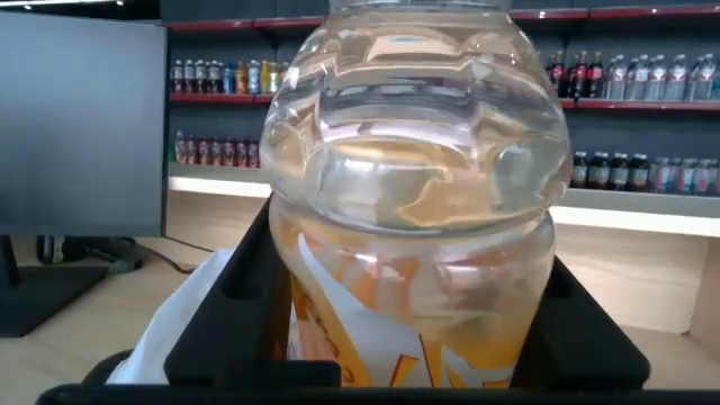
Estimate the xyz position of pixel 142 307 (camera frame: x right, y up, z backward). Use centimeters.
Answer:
(-31.8, -15.7, -54.0)

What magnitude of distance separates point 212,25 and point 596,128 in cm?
185.5

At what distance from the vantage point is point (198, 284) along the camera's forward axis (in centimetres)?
32.1

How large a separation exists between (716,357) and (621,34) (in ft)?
5.179

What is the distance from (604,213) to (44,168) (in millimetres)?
700

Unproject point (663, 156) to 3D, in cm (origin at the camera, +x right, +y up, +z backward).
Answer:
(134.6, 19.9, -159.2)

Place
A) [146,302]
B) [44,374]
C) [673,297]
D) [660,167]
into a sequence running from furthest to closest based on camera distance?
1. [660,167]
2. [146,302]
3. [673,297]
4. [44,374]

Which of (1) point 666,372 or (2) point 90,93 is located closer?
(1) point 666,372

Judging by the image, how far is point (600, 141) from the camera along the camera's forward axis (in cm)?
162.9

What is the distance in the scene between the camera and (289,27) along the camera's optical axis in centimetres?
172.8

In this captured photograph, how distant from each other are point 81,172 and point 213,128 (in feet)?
4.996

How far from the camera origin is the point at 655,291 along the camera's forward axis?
0.474 metres

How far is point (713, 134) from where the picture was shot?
1.531 metres

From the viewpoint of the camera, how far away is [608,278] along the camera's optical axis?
0.484 m

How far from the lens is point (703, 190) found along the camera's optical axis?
152.3 cm

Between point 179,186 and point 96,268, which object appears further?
point 96,268

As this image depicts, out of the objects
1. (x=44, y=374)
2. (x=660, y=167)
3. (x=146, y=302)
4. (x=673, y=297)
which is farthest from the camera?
(x=660, y=167)

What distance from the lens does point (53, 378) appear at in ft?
1.271

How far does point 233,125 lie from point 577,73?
1.647 meters

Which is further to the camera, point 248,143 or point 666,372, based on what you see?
point 248,143

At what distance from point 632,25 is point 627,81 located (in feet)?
0.717

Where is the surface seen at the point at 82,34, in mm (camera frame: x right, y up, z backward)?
(-344, 211, -458)

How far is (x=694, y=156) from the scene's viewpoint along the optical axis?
1565 millimetres
